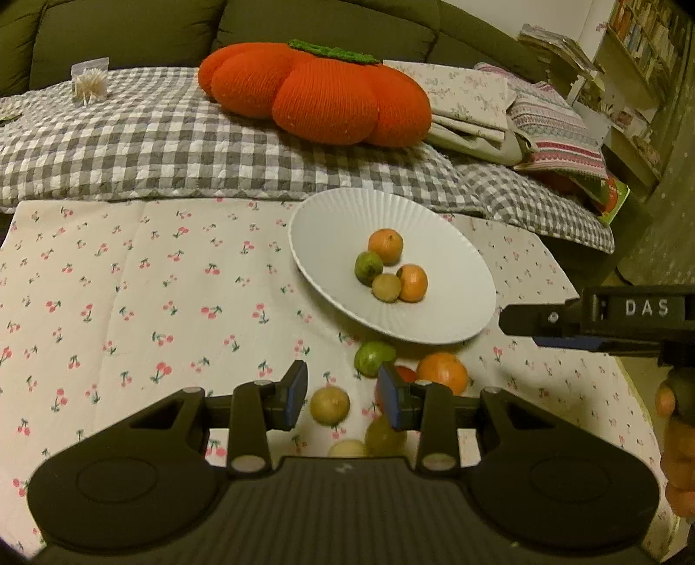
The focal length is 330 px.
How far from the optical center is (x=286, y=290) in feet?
0.917

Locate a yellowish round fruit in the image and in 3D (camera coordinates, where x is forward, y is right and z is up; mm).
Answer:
[330, 404], at (200, -8, -72)

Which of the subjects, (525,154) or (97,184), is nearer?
(97,184)

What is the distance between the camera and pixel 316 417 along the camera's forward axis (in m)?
0.202

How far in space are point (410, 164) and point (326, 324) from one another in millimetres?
300

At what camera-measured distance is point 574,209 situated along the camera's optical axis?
2.038ft

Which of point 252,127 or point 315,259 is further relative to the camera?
point 252,127

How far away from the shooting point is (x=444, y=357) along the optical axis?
0.238 metres

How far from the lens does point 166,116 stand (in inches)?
12.59

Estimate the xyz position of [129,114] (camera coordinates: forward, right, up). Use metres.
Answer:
(0.304, -0.276, 0.231)

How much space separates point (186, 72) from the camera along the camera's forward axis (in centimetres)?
53.0

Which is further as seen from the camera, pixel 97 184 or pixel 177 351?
pixel 97 184

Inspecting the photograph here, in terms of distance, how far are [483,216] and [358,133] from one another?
23.3 cm

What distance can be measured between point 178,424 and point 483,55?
3.807ft

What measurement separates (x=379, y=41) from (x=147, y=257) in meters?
0.805

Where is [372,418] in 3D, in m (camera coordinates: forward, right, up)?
(0.222, 0.021, -0.091)

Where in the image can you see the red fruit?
[406,374]

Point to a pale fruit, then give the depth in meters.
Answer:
(348,448), 0.182 meters

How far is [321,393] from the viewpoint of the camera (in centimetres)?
20.4

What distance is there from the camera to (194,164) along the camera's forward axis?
0.317 metres
